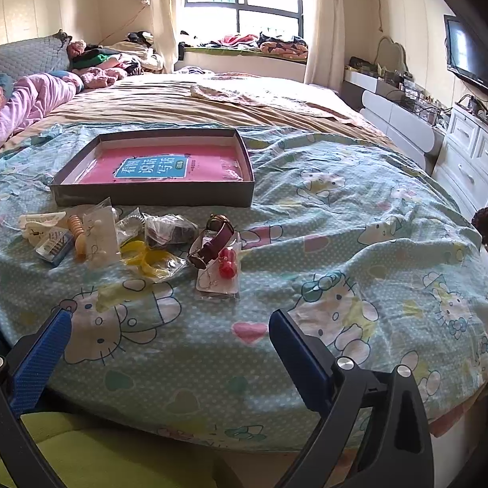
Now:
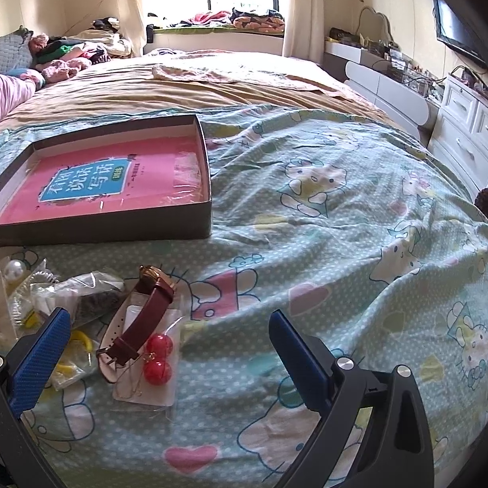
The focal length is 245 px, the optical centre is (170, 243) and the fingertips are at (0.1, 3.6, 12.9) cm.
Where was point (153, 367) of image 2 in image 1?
[225, 265]
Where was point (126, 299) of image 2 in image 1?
[199, 235]
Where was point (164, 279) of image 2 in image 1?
[228, 221]
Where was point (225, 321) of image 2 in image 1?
[266, 247]
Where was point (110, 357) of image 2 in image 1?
[200, 255]
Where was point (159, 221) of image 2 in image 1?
[217, 193]
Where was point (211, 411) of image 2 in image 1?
[261, 299]
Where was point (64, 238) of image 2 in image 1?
[142, 201]
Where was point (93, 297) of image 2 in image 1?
[181, 229]
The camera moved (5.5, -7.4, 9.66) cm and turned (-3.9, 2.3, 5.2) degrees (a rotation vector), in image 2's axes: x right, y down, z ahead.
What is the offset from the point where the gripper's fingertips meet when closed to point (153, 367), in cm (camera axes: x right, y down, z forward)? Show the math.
Match in image 1: (225, 265)
Lens distortion: too large to triangulate
Depth by eye ~ 13.2 cm
Right of the camera ~ -1.0 cm
Down from the camera ~ 7.3 cm
Offset = (right, down, depth) - fingertips = (-1.0, 7.3, 13.2) - (0.1, 3.6, 12.9) = (-1.1, 3.7, 0.3) cm
Would closing now pinch that exact spot? no
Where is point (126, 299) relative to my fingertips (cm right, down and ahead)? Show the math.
Match in image 1: (199, 235)
Lens distortion: small
Corrected for the turn = (199, 235) rotated by (3.9, -2.3, -5.2) degrees = (188, 216)
Shift in y = 216 - 299 = -83 px
Pixels from centre = 216 - 243 = -27 px
Depth = (focal length * move down - pixels from centre * move ahead) / shift = (245 * (-7.4) - (-27) * 9.66) / (-83) = (-1813 - (-260.82)) / (-83) = -1552.18 / (-83) = 18.7 cm
Right of the camera = (x - centre x) * depth / focal length = (126 - 170) * 18.7 / 245 = -3.4 cm
Down from the camera = (y - centre y) * depth / focal length = (299 - 243) * 18.7 / 245 = 4.3 cm
Offset = (right, down, depth) - fingertips = (-3.4, 4.3, 18.7) - (0.1, 3.6, 12.9) = (-3.5, 0.7, 5.8) cm
Would closing now pinch that exact spot? no
